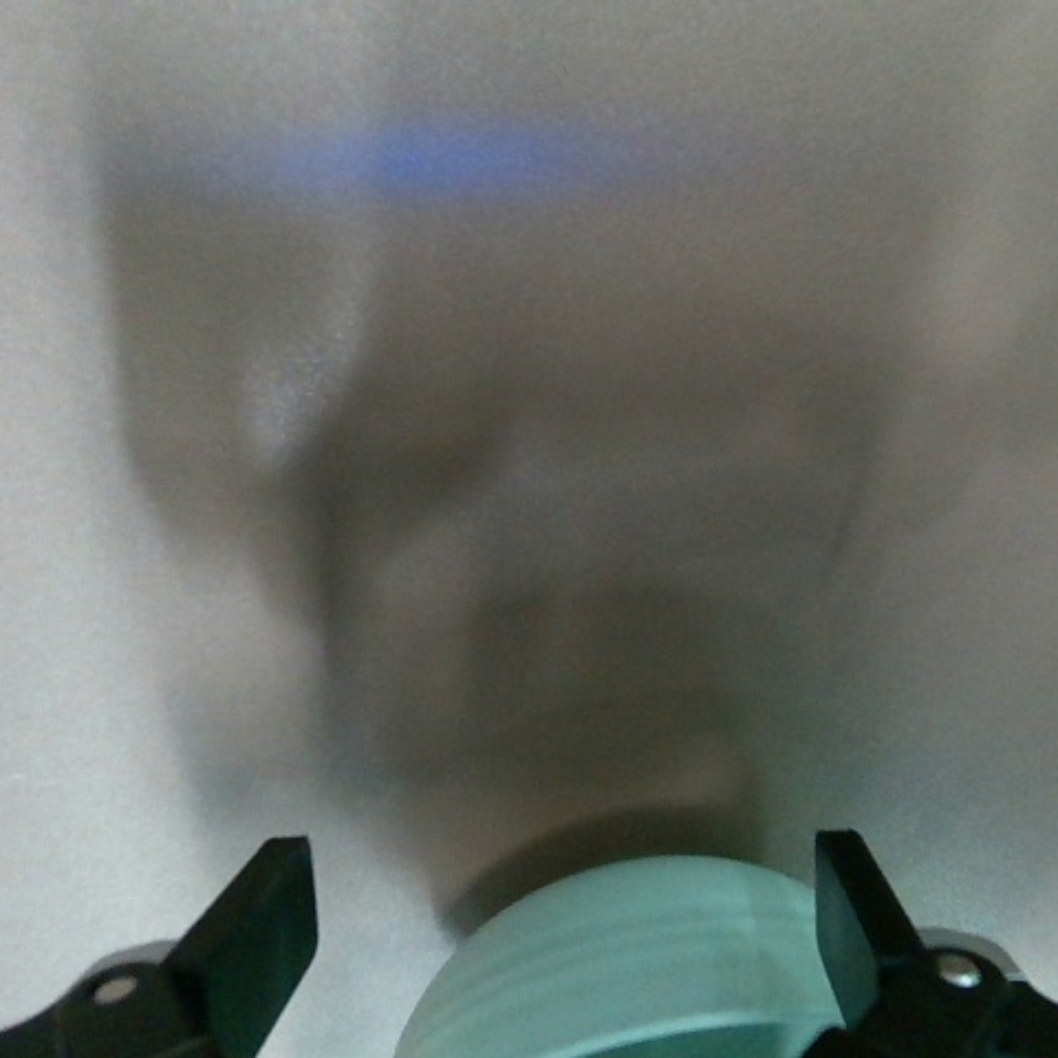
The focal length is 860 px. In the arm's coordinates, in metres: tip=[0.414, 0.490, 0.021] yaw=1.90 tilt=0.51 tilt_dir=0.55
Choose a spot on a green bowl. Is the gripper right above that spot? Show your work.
Green bowl: pixel (620, 970)
Going straight down, the gripper lands at: (560, 752)
Offset right in the picture ≈ 0.008 m
Offset up in the picture ≈ -0.014 m
Picture right, in the arm's axes = (cos(yaw), sin(yaw)) = (cos(1.90), sin(1.90)) = (-0.323, 0.946)
Picture up, in the arm's axes = (-sin(yaw), cos(yaw)) = (-0.946, -0.323)
Move = offset right × picture right + offset up × picture up = 0.008 × (-0.323, 0.946) + (-0.014) × (-0.946, -0.323) = (0.011, 0.012) m
Target = tip + move = (0.414, 0.490) + (0.011, 0.012) = (0.425, 0.502) m
Distance to move = √(0.011² + 0.012²) = 0.016 m
Lined up (within 0.02 m)? 0.016 < 0.02, so yes
